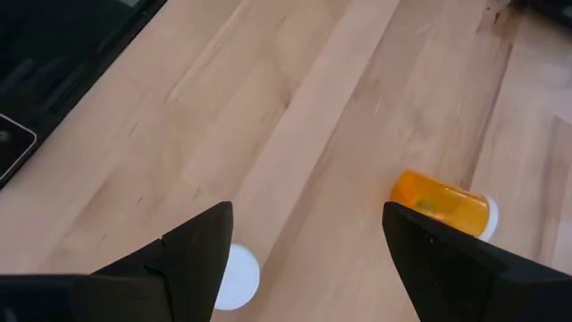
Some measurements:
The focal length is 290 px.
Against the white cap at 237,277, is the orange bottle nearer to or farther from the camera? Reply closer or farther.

Farther

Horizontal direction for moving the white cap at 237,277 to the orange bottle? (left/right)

Right

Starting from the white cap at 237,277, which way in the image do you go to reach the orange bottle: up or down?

Up

